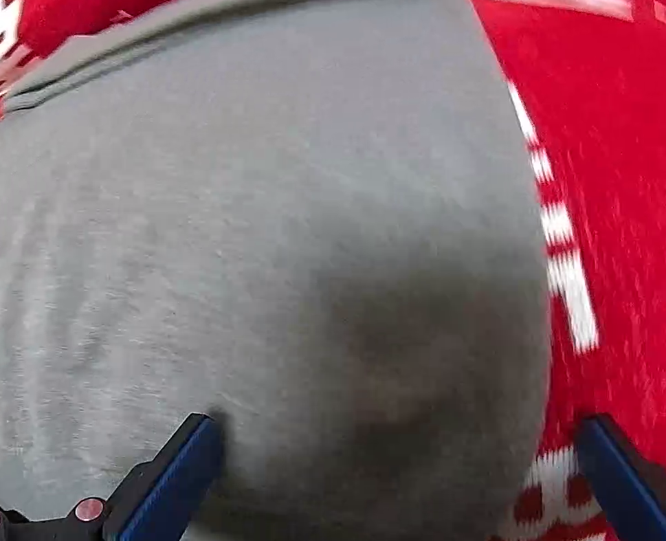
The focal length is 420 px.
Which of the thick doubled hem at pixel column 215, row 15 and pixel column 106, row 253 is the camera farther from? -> The thick doubled hem at pixel column 215, row 15
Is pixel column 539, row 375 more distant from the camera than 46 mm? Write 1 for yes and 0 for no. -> 1
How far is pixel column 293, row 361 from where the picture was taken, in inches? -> 4.4 in
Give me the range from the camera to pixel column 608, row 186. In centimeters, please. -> 12.2 cm
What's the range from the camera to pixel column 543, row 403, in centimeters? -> 9.3 cm
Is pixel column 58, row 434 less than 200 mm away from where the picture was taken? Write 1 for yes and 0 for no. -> 1
